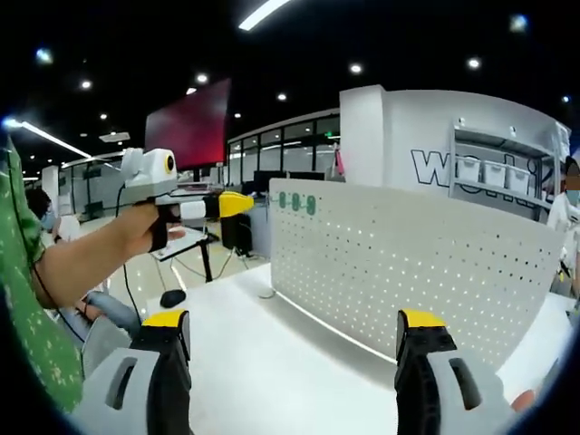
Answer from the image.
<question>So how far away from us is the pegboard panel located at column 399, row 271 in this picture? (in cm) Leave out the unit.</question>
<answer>30.0</answer>
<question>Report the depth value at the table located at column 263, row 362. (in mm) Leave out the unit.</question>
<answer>342</answer>
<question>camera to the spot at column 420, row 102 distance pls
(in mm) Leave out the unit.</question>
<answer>1812</answer>
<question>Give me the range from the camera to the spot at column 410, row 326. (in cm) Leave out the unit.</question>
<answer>7.4</answer>
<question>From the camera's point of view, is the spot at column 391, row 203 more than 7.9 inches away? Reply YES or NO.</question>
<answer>YES</answer>
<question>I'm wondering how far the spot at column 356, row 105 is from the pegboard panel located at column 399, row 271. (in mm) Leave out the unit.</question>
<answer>2826</answer>
